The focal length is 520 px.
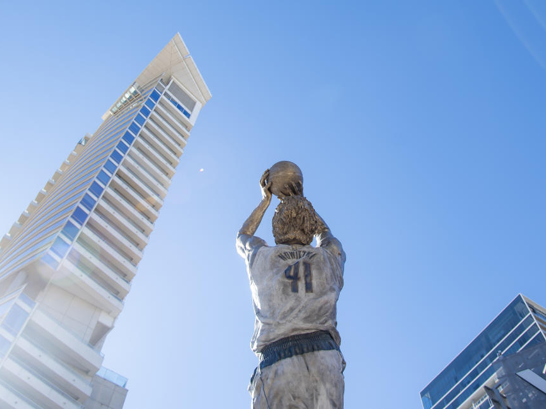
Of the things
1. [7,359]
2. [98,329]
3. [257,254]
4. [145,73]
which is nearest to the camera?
[257,254]

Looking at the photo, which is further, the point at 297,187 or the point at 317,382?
the point at 297,187

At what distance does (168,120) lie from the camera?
50544mm

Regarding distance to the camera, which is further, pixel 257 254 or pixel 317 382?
pixel 257 254

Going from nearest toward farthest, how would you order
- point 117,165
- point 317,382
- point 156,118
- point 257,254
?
point 317,382
point 257,254
point 117,165
point 156,118

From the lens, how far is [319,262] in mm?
3305

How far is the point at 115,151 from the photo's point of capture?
41.2 meters

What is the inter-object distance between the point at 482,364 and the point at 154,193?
60.0 meters

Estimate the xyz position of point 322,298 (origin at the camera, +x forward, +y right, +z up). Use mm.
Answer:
(3069, 292, -557)

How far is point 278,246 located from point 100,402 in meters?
28.0

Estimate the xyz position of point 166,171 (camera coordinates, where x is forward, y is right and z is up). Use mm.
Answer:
(45023, -9215, 2871)

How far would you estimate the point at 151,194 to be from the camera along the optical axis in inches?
1603

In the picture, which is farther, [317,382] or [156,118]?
[156,118]

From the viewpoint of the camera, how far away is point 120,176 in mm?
40045

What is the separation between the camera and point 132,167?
136 feet

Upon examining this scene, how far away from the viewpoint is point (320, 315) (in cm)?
301

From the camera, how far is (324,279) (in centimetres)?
319

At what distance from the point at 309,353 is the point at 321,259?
2.33ft

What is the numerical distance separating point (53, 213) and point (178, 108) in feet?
71.2

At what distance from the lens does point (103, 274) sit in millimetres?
32832

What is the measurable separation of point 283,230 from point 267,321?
0.88 m

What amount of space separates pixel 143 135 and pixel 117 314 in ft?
60.2

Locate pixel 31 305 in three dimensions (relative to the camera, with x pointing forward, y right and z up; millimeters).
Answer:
(26048, -12004, -5053)
